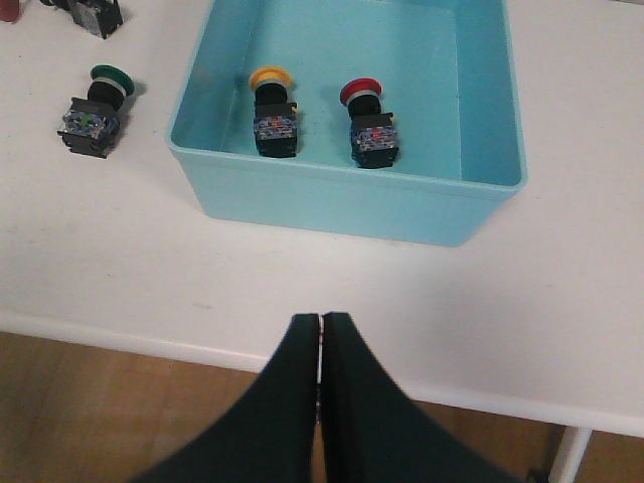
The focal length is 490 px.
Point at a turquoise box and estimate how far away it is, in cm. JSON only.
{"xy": [439, 54], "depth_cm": 51.2}
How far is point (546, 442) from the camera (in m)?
1.055
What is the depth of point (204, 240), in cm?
39.8
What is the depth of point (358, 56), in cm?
50.4
